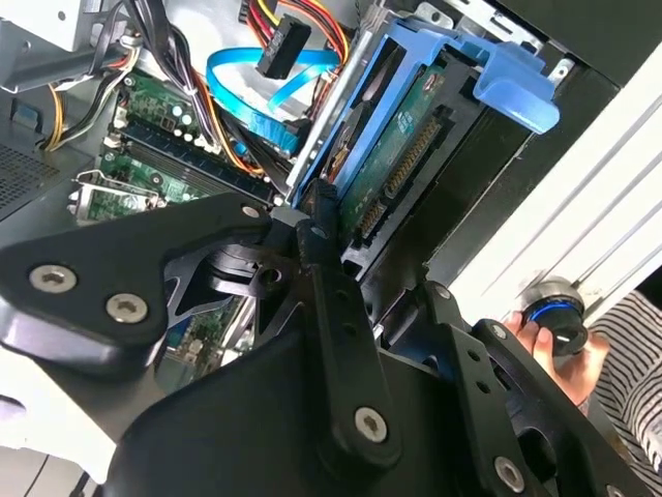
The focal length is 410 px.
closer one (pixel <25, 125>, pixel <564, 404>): pixel <564, 404>
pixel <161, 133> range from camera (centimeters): 34.1
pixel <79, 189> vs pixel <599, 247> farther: pixel <599, 247>
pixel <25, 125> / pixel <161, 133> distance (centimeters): 12.8
